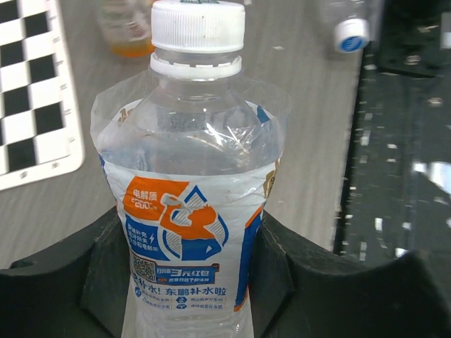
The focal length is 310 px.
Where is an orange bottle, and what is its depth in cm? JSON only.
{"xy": [120, 33], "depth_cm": 32.7}
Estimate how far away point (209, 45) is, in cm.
8.8
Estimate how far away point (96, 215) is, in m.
0.332
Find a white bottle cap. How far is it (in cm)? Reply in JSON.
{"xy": [351, 33], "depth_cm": 32.9}
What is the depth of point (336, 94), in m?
0.357
